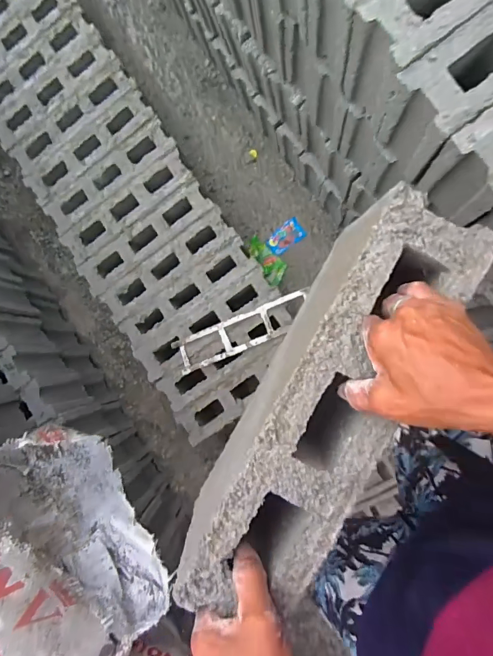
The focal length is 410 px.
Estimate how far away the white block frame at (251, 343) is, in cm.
101.7
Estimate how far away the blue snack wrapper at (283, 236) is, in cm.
127.1
